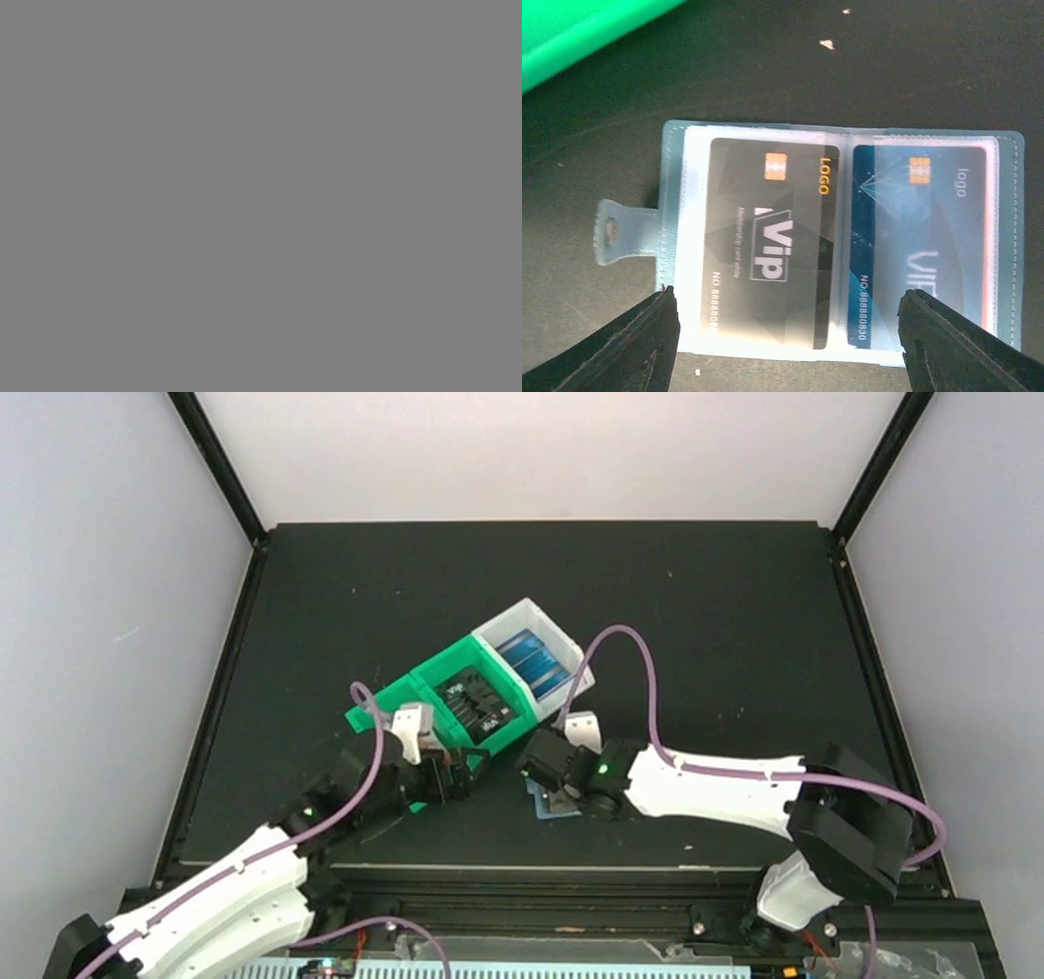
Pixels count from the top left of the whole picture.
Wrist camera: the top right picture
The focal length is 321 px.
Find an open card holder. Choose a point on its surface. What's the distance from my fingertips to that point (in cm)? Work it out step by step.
Where the fingertips would meet: pixel (789, 308), depth ≈ 9.6 cm
Open card holder: pixel (842, 246), depth ≈ 13.2 cm
Ahead = object depth − fingertip depth = 13.2 − 9.6 = 3.6 cm
Right of the fingertips ≈ 2.3 cm
Down from the fingertips ≈ -1.3 cm
Distance = √(ahead² + right² + down²) = √(3.6² + 2.3² + (-1.3)²) = 4.5 cm
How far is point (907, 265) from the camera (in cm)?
13.1
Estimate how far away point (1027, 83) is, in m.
0.143
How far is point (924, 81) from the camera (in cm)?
14.5
